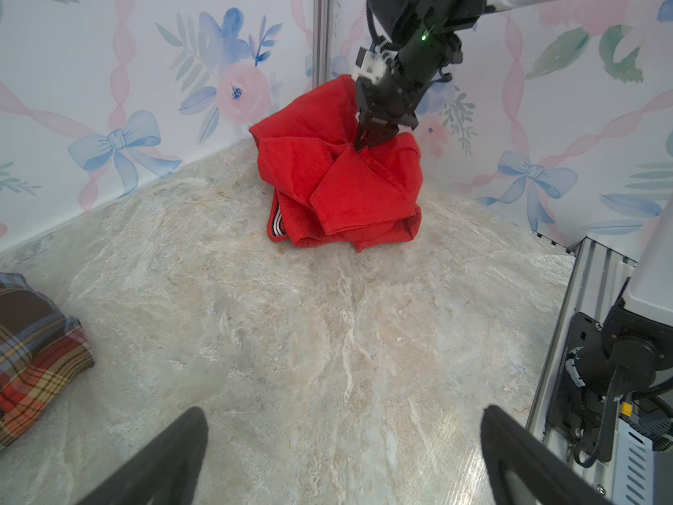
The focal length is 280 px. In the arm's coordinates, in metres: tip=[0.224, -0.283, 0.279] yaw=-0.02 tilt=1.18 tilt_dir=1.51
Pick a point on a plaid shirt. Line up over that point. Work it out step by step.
Plaid shirt: at (18, 349)
Going straight down, the gripper lands at: (319, 487)
Error right in the picture ≈ -0.310 m
Error up in the picture ≈ 0.100 m
Picture right, in the arm's axes = (cos(yaw), sin(yaw)) = (cos(-0.02), sin(-0.02)) = (1.000, -0.020)
Picture up, in the arm's axes = (-sin(yaw), cos(yaw)) = (0.020, 1.000)
Move = error right × picture right + error up × picture up = -0.310 × (1.000, -0.020) + 0.100 × (0.020, 1.000) = (-0.308, 0.106) m
Target = tip + move = (0.224, -0.283) + (-0.308, 0.106) = (-0.084, -0.177) m
Length of the move = √((-0.308)² + 0.106²) = 0.326 m
Lined up already (within 0.02 m)? 0.326 ≥ 0.02, so no
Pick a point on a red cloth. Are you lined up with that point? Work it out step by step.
Red cloth: at (346, 195)
Going straight down, the gripper lands at: (319, 487)
Error right in the picture ≈ 0.024 m
Error up in the picture ≈ 0.347 m
Picture right, in the arm's axes = (cos(yaw), sin(yaw)) = (cos(-0.02), sin(-0.02)) = (1.000, -0.020)
Picture up, in the arm's axes = (-sin(yaw), cos(yaw)) = (0.020, 1.000)
Move = error right × picture right + error up × picture up = 0.024 × (1.000, -0.020) + 0.347 × (0.020, 1.000) = (0.031, 0.347) m
Target = tip + move = (0.224, -0.283) + (0.031, 0.347) = (0.255, 0.064) m
Length of the move = √(0.031² + 0.347²) = 0.348 m
Lined up (within 0.02 m)? 0.348 ≥ 0.02, so no
